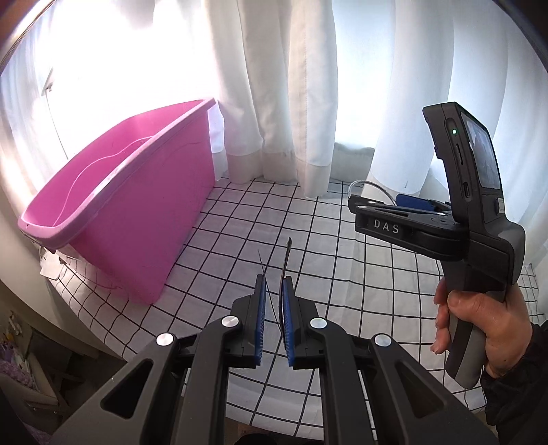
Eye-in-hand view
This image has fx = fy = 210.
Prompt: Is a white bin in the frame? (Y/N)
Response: N

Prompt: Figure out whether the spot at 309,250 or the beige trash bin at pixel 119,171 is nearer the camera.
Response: I can't spot any beige trash bin.

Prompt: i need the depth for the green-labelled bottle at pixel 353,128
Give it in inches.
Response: This image doesn't seem to have a green-labelled bottle in it.

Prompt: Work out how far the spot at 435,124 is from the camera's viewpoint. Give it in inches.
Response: 3.7 inches

